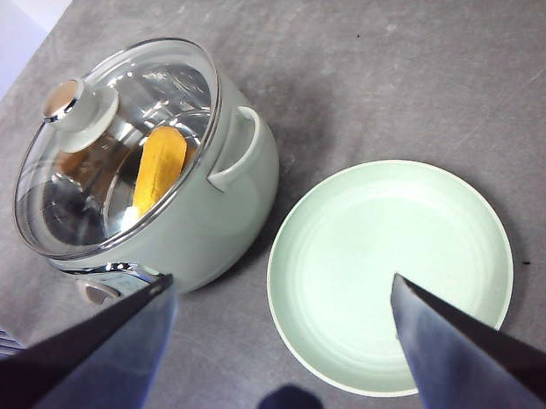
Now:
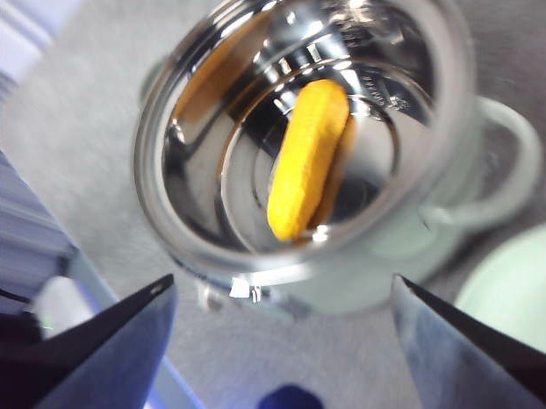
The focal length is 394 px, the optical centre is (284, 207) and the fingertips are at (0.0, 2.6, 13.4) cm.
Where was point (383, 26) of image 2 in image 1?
[183, 85]
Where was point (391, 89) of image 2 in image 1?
[202, 122]
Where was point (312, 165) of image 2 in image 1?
[158, 182]
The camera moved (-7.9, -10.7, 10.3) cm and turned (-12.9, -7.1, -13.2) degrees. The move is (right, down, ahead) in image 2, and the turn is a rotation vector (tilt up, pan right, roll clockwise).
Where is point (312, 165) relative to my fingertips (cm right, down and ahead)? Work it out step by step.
In image 1: (158, 182)
Lens distortion: small
Without the rotation = (158, 182) rotated by (12.9, 7.1, 13.2) degrees = (225, 69)
Parallax in y = 69 - 165 = -96 px
Pixels from centre = 69 - 207 = -138 px
Depth = (focal length * move down - pixels from centre * move ahead) / parallax = (394 * (-10.7) - (-138) * 10.3) / (-96) = (-4215.8 - (-1421.4)) / (-96) = -2794.4 / (-96) = 29.1 cm
Right of the camera = (x - centre x) * depth / focal length = (312 - 284) * 29.1 / 394 = 2.1 cm
Down from the camera = (y - centre y) * depth / focal length = (165 - 207) * 29.1 / 394 = -3.1 cm
Offset = (right, down, depth) - fingertips = (2.1, -3.1, 29.1) - (0.0, 2.6, 13.4) = (2.1, -5.7, 15.7) cm
Is that point where the fingertips would close? no
